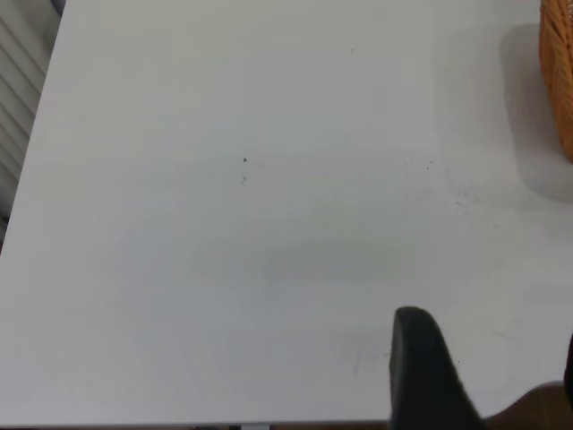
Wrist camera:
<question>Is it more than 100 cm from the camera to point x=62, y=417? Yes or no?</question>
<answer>No.</answer>
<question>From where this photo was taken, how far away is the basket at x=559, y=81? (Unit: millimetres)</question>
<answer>442 mm.</answer>
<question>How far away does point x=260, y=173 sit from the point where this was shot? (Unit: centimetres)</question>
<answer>49.7 cm.</answer>
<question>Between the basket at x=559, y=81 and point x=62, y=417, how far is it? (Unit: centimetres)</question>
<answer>46.6 cm.</answer>
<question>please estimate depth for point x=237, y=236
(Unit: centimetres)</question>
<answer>47.1 cm.</answer>
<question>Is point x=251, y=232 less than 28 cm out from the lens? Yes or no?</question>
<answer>No.</answer>
